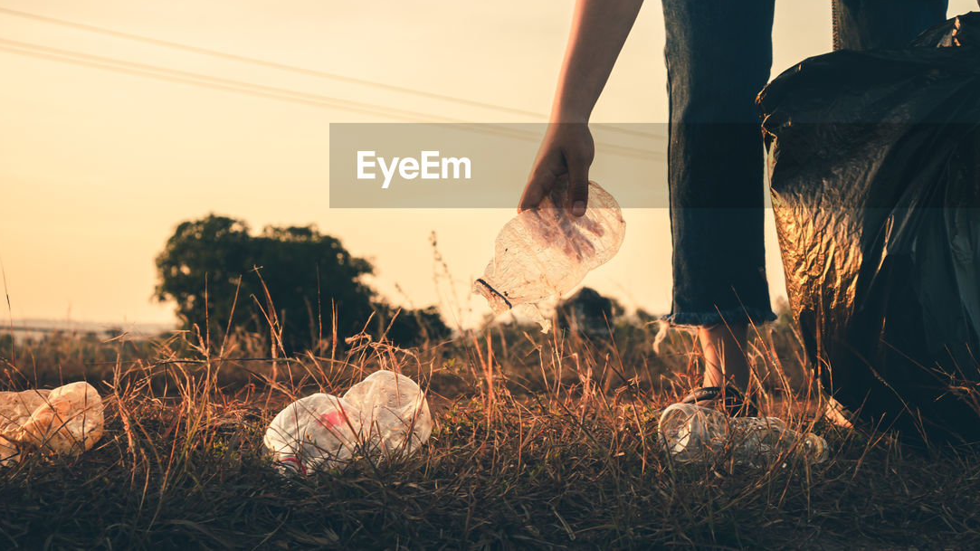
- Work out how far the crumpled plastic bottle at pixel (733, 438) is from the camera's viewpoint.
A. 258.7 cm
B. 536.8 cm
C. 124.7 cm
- C.
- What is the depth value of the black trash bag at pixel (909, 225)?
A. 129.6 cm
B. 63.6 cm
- A.
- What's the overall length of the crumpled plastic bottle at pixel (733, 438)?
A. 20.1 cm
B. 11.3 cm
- A.
